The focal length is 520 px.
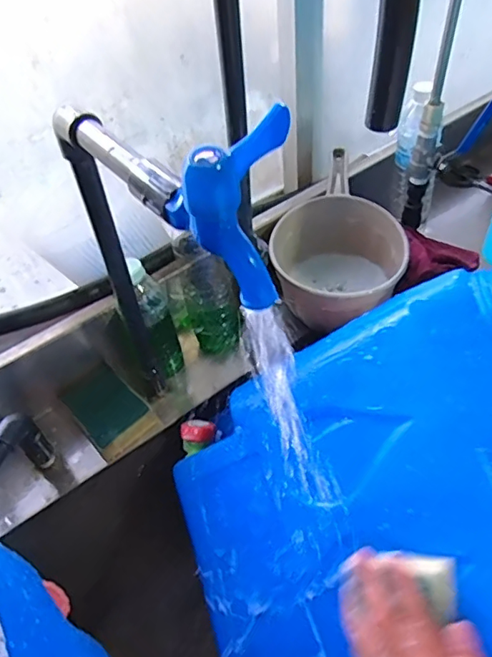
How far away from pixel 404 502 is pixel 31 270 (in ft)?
1.755

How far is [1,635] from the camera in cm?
26.6

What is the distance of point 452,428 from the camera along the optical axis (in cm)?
39.5

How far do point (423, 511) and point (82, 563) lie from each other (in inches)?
31.47

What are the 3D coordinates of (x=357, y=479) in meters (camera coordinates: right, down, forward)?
(0.092, 0.125, 0.431)

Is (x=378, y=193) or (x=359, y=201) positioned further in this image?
(x=378, y=193)

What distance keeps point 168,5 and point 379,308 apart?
1.419ft

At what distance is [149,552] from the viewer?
1.058m

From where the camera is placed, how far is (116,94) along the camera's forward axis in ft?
2.045

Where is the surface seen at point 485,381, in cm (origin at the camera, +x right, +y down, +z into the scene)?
(18.3, 4.0, 39.8)

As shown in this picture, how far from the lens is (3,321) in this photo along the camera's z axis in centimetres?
55.8

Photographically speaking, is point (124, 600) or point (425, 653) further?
point (124, 600)

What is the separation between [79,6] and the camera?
1.792 feet

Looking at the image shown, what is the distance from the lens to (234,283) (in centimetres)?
65.0

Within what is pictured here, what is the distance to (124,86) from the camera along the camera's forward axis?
0.623 meters

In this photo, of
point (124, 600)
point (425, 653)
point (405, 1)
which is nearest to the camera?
point (405, 1)

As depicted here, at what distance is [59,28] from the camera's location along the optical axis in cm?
54.9

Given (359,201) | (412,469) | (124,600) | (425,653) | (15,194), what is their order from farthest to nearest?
(124,600) > (359,201) > (15,194) > (412,469) > (425,653)

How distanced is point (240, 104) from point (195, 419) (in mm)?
339

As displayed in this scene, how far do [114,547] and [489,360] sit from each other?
34.28 inches

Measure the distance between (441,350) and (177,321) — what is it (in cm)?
39.4

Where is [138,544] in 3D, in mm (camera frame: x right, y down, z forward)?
(-217, 436, 1053)
